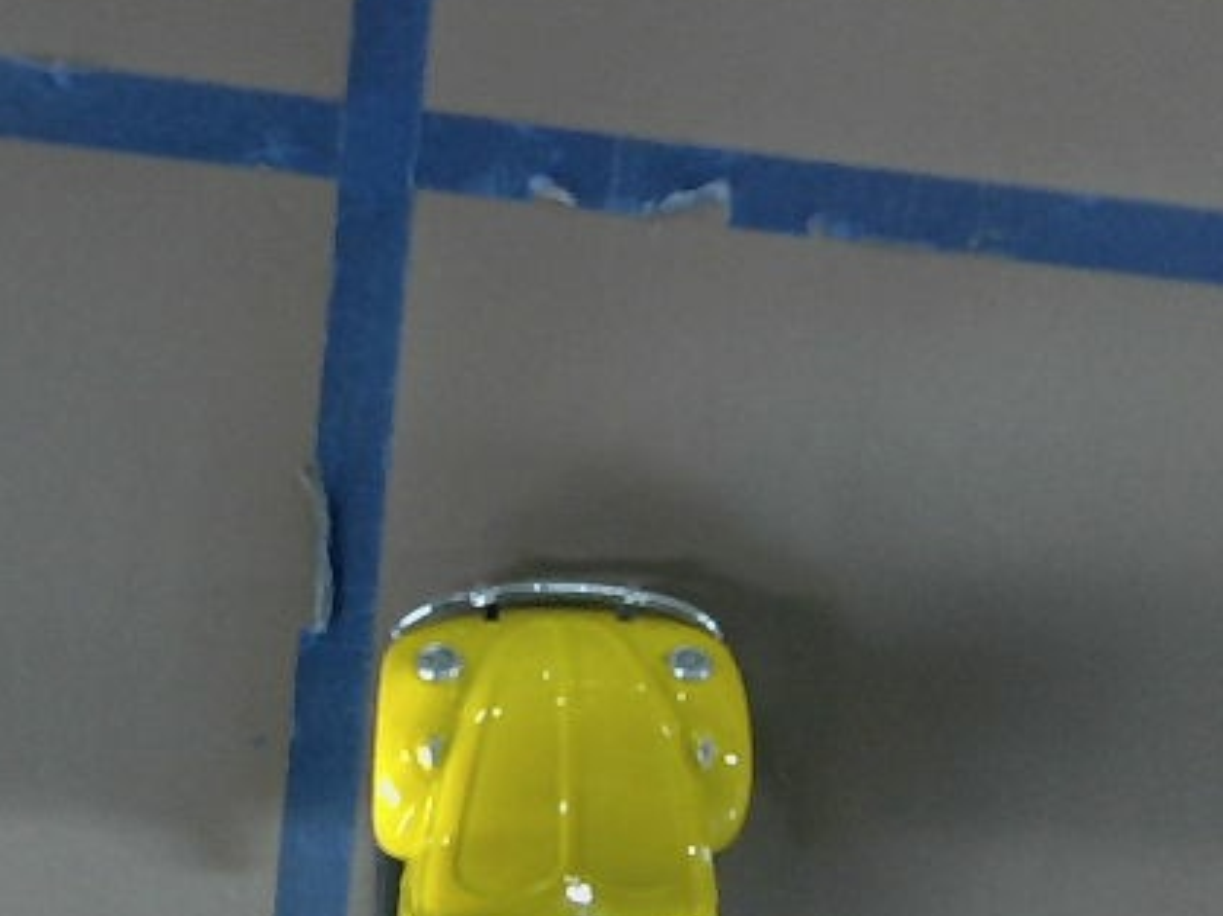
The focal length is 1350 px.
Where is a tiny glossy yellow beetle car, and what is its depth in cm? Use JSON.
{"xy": [561, 762], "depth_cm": 15.7}
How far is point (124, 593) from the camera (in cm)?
17.9
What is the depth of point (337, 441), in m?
0.178
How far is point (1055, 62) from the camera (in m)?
0.178
